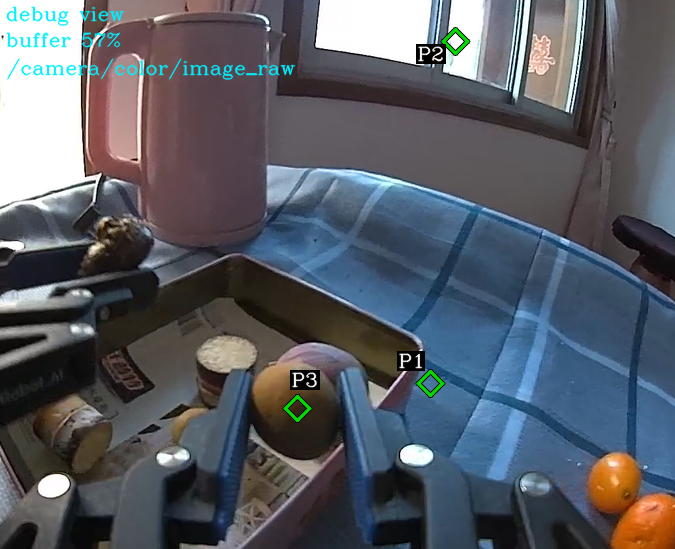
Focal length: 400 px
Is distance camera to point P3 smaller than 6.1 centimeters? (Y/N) N
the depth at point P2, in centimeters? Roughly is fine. approximately 138 centimeters
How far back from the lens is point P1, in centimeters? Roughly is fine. approximately 26 centimeters
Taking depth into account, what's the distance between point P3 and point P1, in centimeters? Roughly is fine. approximately 18 centimeters
